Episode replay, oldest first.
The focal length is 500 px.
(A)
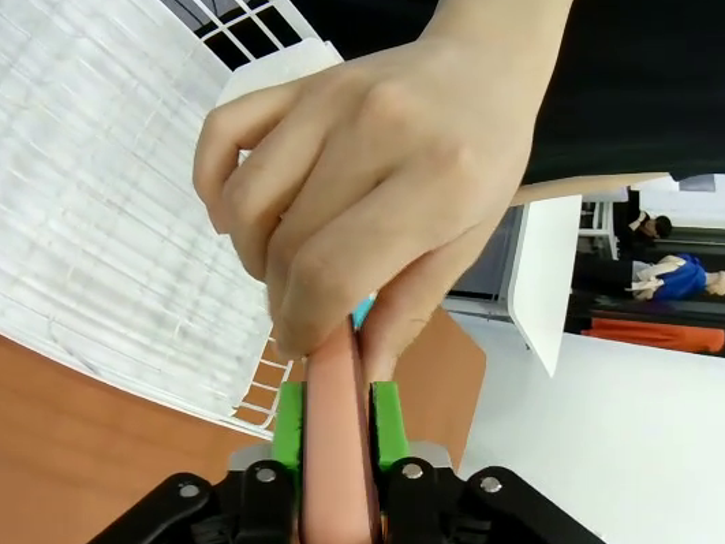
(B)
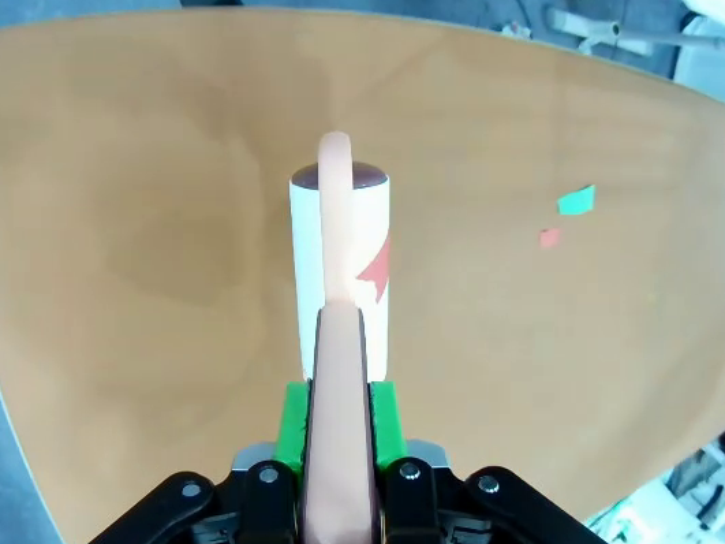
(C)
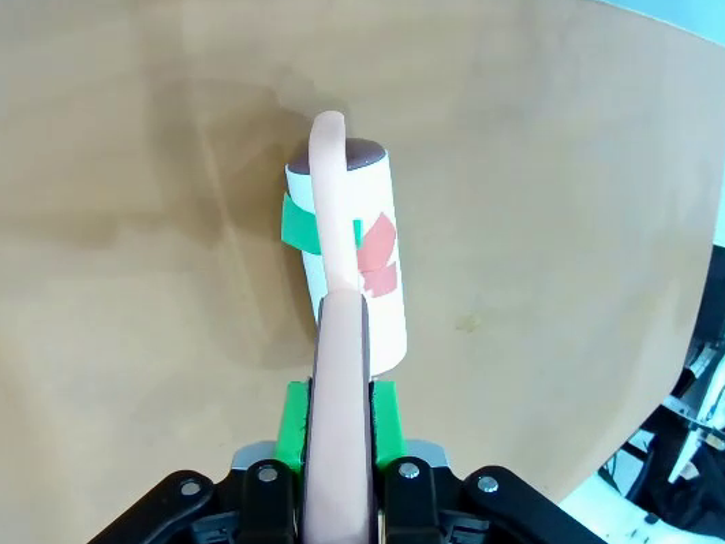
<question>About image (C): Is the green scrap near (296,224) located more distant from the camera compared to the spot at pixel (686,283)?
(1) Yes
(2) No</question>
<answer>2</answer>
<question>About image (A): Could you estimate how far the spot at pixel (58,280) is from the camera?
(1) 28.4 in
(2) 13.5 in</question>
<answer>2</answer>
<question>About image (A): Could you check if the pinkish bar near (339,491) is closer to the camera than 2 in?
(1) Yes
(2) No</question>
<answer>2</answer>
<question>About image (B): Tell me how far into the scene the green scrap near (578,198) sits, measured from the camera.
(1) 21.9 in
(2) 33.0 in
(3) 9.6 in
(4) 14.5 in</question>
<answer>4</answer>
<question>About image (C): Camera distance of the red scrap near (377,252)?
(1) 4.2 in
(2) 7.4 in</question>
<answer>2</answer>
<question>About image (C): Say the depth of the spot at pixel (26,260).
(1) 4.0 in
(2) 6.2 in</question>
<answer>2</answer>
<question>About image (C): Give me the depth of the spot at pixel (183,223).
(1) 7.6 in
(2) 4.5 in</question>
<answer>1</answer>
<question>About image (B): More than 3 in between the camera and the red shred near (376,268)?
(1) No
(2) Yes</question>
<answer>2</answer>
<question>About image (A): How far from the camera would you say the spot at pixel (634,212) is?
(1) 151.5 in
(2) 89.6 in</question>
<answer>1</answer>
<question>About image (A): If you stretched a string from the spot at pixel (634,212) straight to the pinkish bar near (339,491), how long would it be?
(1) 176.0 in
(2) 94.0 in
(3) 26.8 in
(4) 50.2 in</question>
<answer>1</answer>
